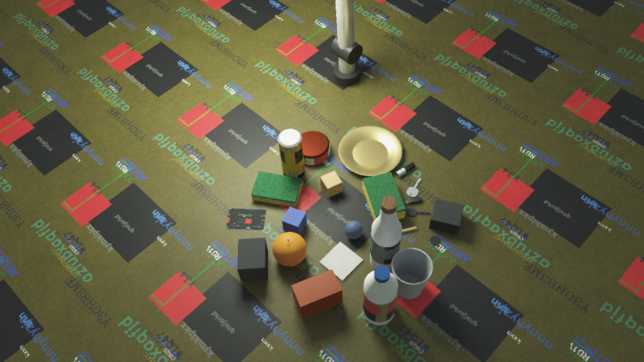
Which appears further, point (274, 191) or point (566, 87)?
point (566, 87)

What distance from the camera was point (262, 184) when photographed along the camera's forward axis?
1.435m

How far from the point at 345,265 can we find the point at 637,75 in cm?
94.6

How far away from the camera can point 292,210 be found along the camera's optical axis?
137.3 centimetres

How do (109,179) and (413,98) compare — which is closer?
(109,179)

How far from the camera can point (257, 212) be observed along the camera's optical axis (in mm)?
1420

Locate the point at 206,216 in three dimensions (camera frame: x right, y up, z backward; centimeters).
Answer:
(-26.5, -8.2, -142.0)

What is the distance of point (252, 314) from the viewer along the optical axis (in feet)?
4.189

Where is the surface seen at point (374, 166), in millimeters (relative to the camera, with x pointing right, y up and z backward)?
(126, 35, -1479)

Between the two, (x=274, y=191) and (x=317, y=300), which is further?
(x=274, y=191)

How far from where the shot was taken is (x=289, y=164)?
141.4 cm

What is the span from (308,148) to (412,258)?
15.15 inches

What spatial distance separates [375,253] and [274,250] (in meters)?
0.214

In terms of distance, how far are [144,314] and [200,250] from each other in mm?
179

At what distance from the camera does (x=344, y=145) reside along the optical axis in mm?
1507

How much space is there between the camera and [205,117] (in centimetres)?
159.4

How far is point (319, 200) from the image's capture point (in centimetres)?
143.3

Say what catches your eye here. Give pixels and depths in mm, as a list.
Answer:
- battery (405, 169): 1458 mm
- box (252, 259): 1287 mm
- can (315, 147): 1479 mm
- block (331, 184): 1413 mm
